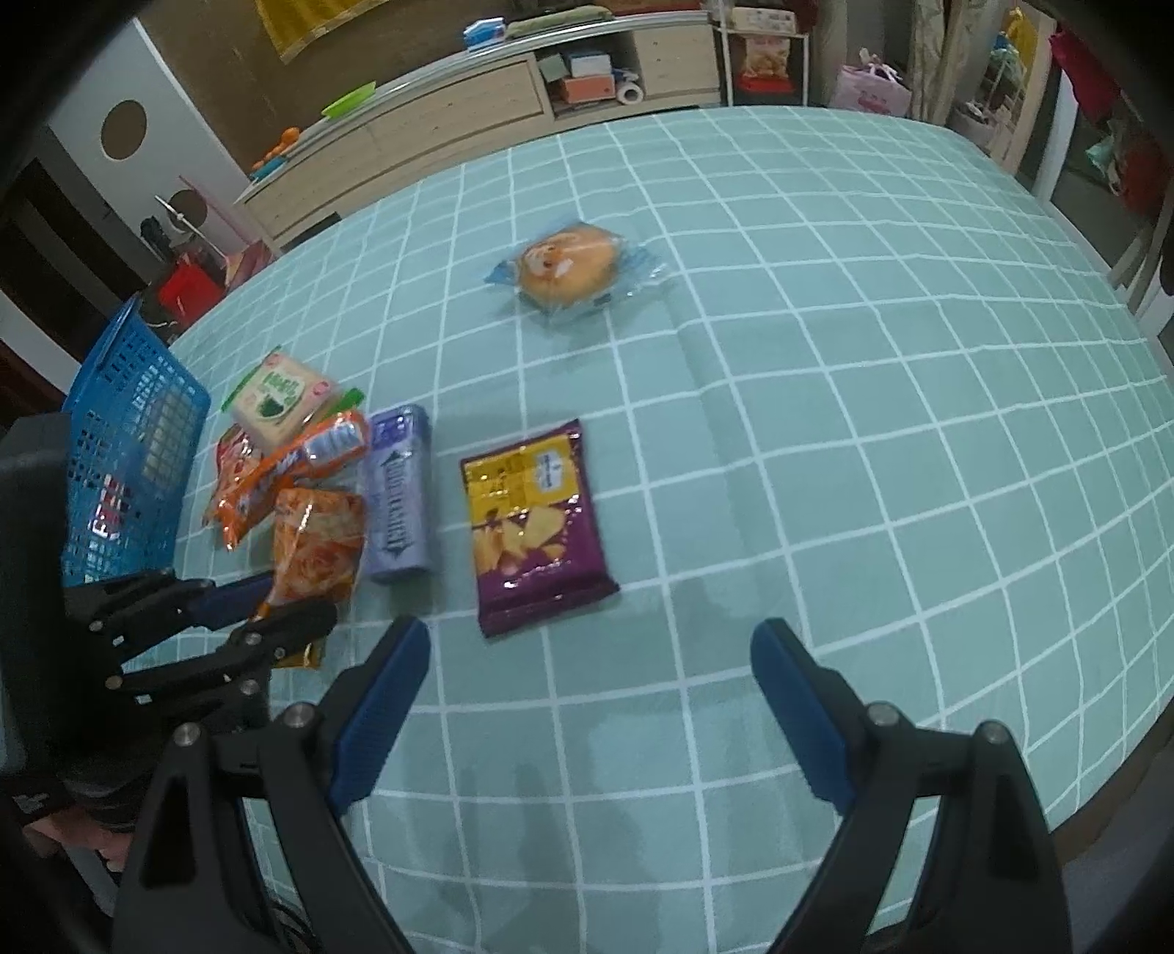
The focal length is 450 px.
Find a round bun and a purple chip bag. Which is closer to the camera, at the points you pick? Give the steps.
Round bun: at (564, 269), depth ≈ 18.5 cm
Purple chip bag: at (540, 564), depth ≈ 14.9 cm
Comparison: 14.9 < 18.5
Answer: purple chip bag
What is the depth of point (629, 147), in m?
0.266
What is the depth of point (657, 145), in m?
0.261
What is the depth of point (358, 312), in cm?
24.1
